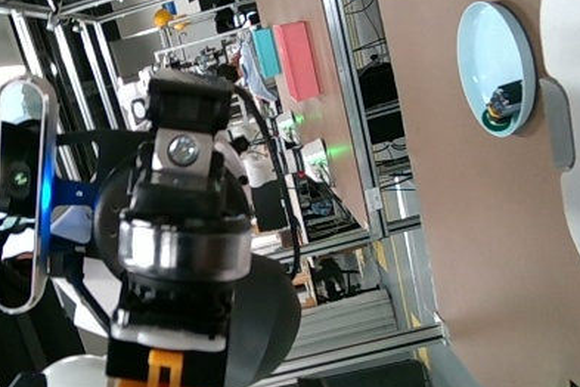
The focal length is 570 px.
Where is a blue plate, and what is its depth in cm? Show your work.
Position in the image: (495, 53)
Opposite edges: (496, 3), (496, 135)
Apparent size = 135 - 3 = 132 px
Physical size ~ 18.0 cm
Distance = focal length * physical size / apparent size = 570 * 18.0 / 132 = 77.7 cm
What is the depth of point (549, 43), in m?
0.371
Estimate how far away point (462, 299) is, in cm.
119.3
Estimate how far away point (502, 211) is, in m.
0.884
